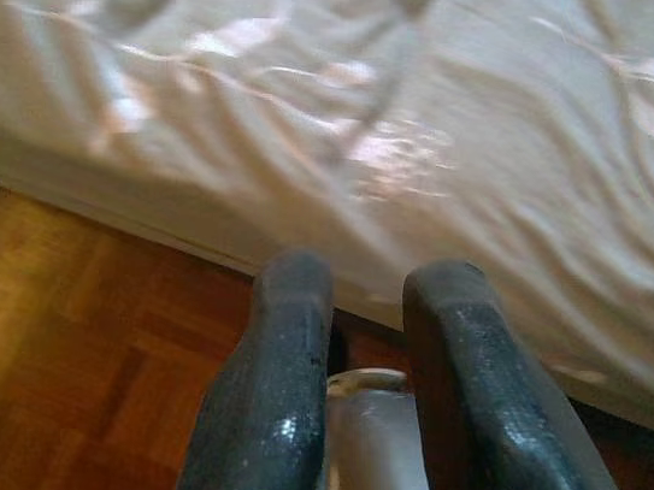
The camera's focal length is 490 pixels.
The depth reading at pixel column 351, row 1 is 11.6 inches.
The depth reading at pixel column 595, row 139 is 11.3 inches.
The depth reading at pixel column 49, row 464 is 26.9 inches.
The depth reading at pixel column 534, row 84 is 11.4 inches.
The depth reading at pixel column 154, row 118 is 11.4 inches.
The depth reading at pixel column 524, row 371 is 2.5 inches.
